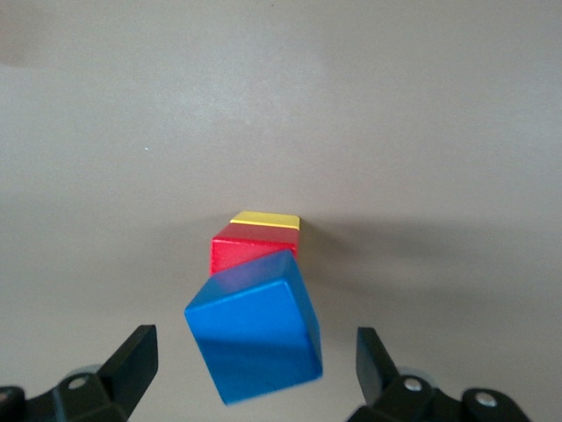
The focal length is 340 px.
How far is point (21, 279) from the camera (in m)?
0.307
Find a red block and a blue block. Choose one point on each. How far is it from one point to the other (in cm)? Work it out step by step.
Red block: at (239, 243), depth ≈ 19.1 cm
Blue block: at (252, 321), depth ≈ 14.7 cm
Difference in the image plane ≈ 3.1 cm
Depth difference = 19.1 - 14.7 = 4.4 cm
Distance = √(difference in the image plane² + depth difference²) = √(3.1² + 4.4²) = 5.4 cm
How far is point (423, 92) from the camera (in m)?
0.267
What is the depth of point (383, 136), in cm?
27.4
